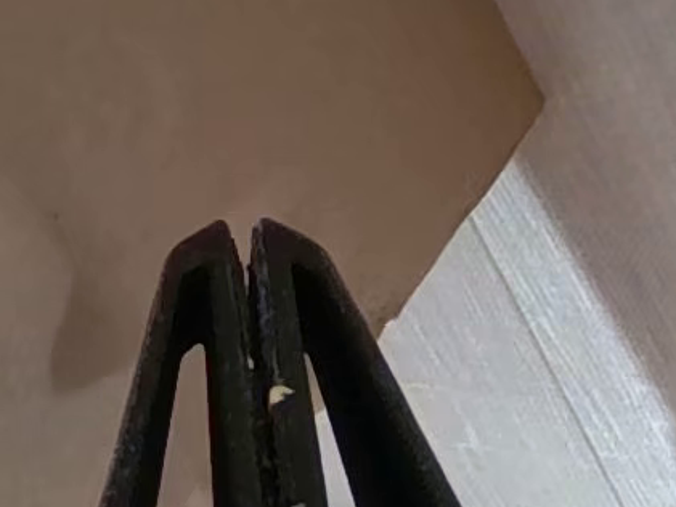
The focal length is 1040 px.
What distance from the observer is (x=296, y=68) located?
16.2 cm

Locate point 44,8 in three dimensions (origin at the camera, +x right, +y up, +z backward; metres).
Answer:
(-0.038, 0.032, -0.130)

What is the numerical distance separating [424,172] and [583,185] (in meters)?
0.051

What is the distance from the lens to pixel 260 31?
157 mm

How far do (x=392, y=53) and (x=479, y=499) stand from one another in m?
0.189

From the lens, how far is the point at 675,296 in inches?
8.92

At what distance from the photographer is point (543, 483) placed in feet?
0.999

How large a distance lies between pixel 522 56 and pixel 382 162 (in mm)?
46

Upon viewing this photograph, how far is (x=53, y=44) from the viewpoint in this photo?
132mm

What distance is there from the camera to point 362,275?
169mm

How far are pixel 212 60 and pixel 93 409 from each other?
0.054 m

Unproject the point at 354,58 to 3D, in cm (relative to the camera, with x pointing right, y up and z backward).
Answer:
(0.2, 3.1, -17.1)

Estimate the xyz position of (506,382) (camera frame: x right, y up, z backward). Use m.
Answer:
(0.043, -0.034, -0.281)

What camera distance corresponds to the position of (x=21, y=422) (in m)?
0.121

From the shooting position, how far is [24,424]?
12.2cm

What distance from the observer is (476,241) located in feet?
0.816
